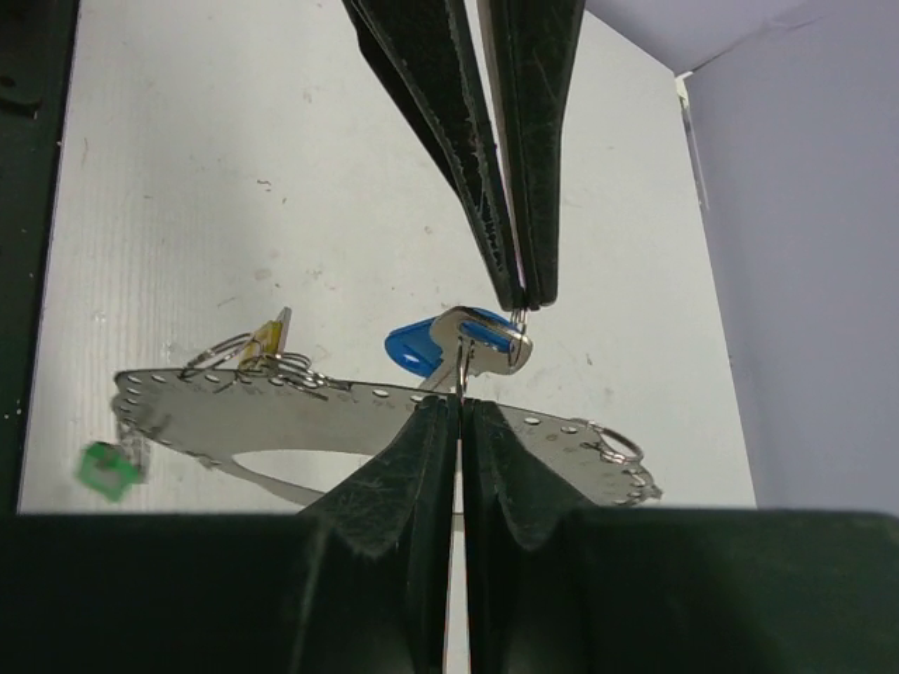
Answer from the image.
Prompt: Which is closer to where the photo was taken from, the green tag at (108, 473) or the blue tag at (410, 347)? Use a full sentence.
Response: Comparing the green tag at (108, 473) with the blue tag at (410, 347), the nearer to the camera is the blue tag.

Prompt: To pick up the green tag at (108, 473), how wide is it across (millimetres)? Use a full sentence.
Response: The real-world width of the green tag at (108, 473) is close to 25 millimeters.

